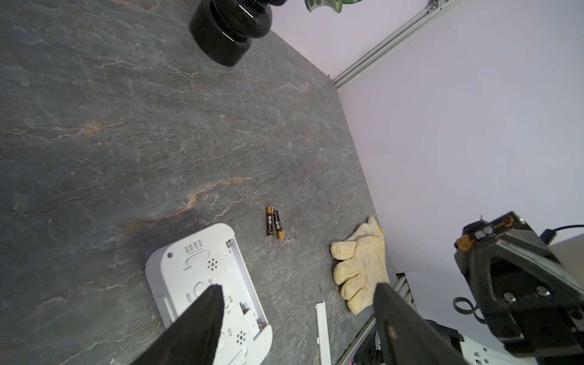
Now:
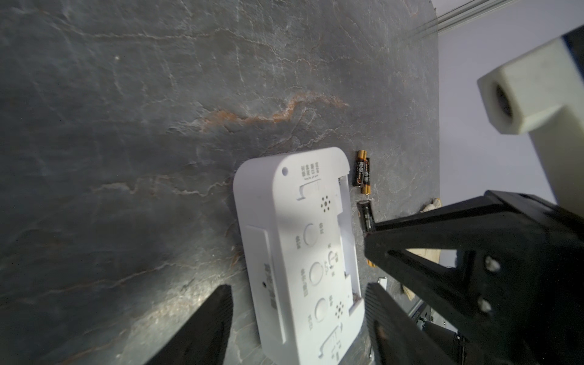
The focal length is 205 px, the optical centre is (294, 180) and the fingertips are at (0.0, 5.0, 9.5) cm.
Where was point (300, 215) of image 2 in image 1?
[188, 279]
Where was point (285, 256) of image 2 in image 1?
[177, 310]
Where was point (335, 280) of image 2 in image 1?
[232, 316]
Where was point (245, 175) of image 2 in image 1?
[150, 263]
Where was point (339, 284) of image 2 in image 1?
[237, 318]
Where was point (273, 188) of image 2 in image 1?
[161, 269]
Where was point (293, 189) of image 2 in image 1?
[180, 264]
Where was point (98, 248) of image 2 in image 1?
[42, 345]
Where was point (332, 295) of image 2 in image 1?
[230, 328]
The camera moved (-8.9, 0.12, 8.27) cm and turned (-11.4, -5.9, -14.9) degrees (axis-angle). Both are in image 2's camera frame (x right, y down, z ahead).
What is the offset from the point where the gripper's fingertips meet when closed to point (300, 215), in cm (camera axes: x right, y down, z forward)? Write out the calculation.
Same point in image 1: (188, 279)
Lens distortion: small
With the camera's turn undone = (188, 279) rotated by (11.4, 5.9, 14.9) degrees = (204, 205)
Parallax in x = 204 - 300 = -96 px
Pixels from centre = 204 - 294 = -90 px
Depth = (focal length * move right - pixels from centre * move ahead) / parallax = (205 * (-8.9) - (-90) * 8.27) / (-96) = (-1824.5 - (-744.3)) / (-96) = -1080.2 / (-96) = 11.3 cm
Right of the camera = (x - centre x) * depth / focal length = (300 - 294) * 11.3 / 205 = 0.3 cm
Down from the camera = (y - centre y) * depth / focal length = (215 - 180) * 11.3 / 205 = 1.9 cm
Offset = (right, down, depth) - fingertips = (0.3, 1.9, 11.3) - (0.0, 5.0, 9.5) = (0.3, -3.1, 1.8) cm
Would closing now pinch that exact spot? no
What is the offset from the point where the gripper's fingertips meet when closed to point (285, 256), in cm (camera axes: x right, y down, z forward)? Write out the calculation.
Same point in image 1: (177, 310)
Lens distortion: small
With the camera's turn undone = (177, 310) rotated by (11.4, 5.9, 14.9) degrees = (191, 228)
Parallax in x = 191 - 285 = -94 px
Pixels from centre = 191 - 294 = -103 px
Depth = (focal length * move right - pixels from centre * move ahead) / parallax = (205 * (-8.9) - (-103) * 8.27) / (-94) = (-1824.5 - (-851.81)) / (-94) = -972.69 / (-94) = 10.3 cm
Right of the camera ≈ -0.4 cm
Down from the camera ≈ 3.6 cm
Offset = (right, down, depth) - fingertips = (-0.4, 3.6, 10.3) - (0.0, 5.0, 9.5) = (-0.4, -1.4, 0.8) cm
Would closing now pinch that exact spot? maybe
